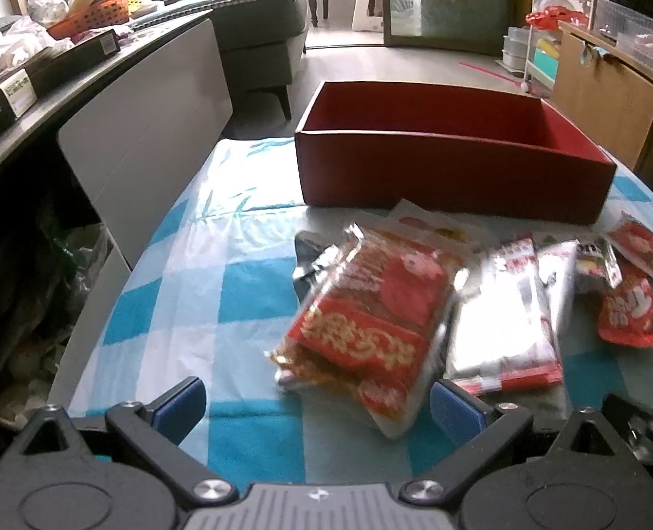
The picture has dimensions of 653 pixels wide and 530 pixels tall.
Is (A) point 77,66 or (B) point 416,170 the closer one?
(B) point 416,170

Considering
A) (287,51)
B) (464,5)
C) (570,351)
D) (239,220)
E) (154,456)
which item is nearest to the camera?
(154,456)

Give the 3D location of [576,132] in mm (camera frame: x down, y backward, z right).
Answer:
(-146, -295, 261)

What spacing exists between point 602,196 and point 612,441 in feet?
0.97

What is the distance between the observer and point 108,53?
414mm

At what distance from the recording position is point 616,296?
7.88 inches

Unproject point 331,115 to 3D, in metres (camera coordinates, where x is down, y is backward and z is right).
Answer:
(-0.182, -0.416, 0.007)

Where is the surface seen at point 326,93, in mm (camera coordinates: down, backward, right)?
(-208, -402, 1)

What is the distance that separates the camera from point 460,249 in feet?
0.80

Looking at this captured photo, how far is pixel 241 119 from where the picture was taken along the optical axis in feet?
3.53

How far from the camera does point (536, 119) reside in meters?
0.38

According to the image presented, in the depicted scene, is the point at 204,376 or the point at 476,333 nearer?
the point at 476,333

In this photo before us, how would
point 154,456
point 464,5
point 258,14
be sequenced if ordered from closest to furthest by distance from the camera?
1. point 154,456
2. point 258,14
3. point 464,5

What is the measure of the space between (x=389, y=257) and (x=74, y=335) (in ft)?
1.07

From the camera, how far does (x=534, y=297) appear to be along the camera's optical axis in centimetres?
17.8

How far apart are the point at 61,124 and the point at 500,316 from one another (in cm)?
43.8

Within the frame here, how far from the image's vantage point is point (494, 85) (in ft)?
4.05

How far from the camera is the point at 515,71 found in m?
1.34

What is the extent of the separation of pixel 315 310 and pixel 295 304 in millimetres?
45

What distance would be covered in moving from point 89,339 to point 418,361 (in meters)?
0.35

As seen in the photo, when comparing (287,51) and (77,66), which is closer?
(77,66)

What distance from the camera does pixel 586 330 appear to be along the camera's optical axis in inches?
8.15

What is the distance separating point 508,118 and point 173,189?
1.721 feet
